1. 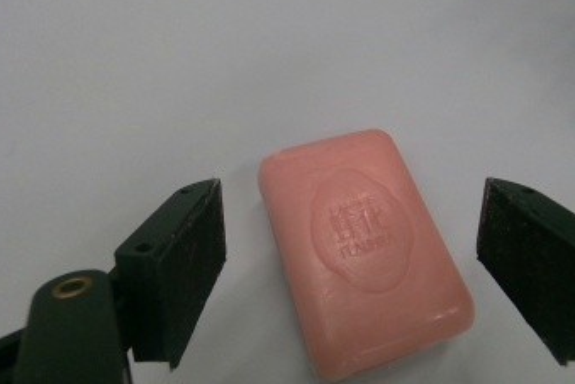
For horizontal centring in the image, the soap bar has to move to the left.
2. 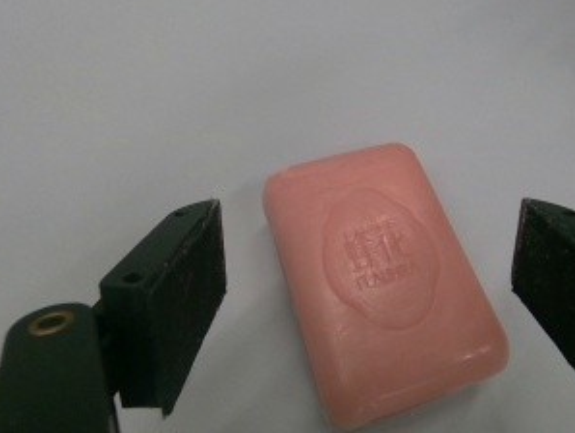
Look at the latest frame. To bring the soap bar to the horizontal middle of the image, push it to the left.
